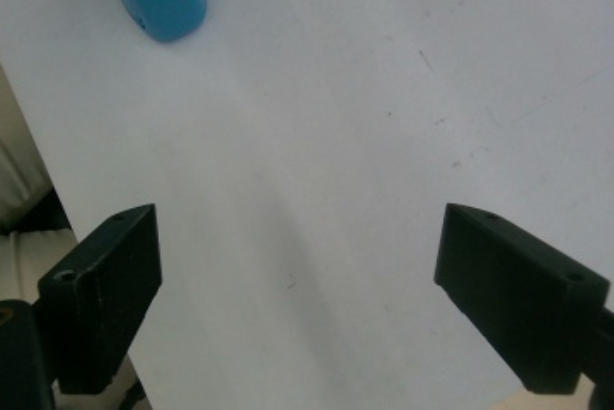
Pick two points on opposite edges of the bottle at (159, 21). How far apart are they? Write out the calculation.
True span ≈ 3.9 cm
Opposite edges: (135, 21), (202, 21)
Span in pixels = 202 - 135 = 67 px
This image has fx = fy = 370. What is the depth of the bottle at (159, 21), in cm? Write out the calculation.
Depth = focal length × true span / span in pixels = 370 × 3.9 / 67 = 21.5 cm
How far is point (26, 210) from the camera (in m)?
0.435
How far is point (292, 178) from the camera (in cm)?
21.7
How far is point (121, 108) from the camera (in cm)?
23.2
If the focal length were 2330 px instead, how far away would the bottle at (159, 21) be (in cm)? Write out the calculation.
Depth = focal length × true span / span in pixels = 2330 × 3.9 / 67 = 135.6 cm
